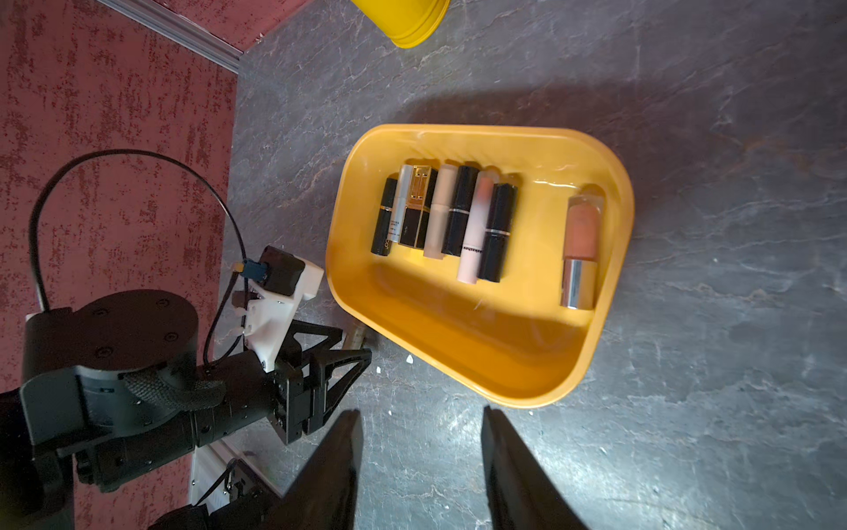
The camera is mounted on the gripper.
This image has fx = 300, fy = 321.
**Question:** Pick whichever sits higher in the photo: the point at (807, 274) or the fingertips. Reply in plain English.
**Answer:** The point at (807, 274) is higher in the photo.

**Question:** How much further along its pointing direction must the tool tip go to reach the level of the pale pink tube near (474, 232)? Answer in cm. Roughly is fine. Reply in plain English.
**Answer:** In the gripper's forward direction, the gap from the tips to the pale pink tube near (474, 232) measures 18cm.

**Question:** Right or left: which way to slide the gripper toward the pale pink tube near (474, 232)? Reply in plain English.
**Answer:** To reach the pale pink tube near (474, 232), the hand has to go right.

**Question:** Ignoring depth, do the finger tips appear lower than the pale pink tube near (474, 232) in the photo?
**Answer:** Yes.

